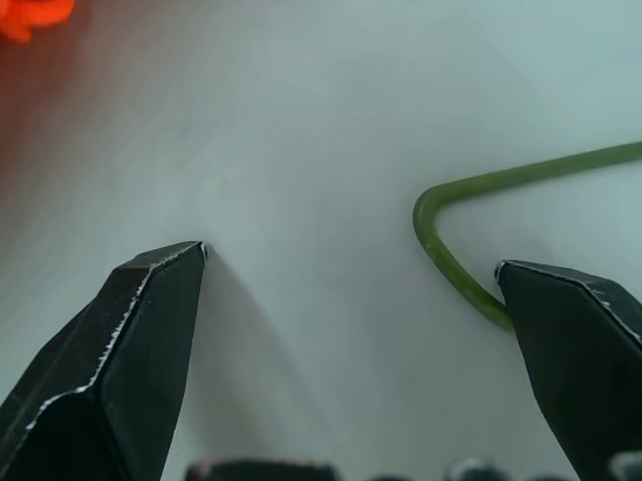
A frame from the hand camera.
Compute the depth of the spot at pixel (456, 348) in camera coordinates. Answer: About 10.0 cm.
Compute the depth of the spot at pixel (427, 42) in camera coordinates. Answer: About 11.9 cm.
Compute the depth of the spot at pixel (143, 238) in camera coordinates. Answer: About 10.4 cm.
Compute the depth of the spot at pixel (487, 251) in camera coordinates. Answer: About 10.6 cm.
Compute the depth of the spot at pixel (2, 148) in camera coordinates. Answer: About 10.3 cm.
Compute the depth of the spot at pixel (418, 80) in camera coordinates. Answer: About 11.6 cm.
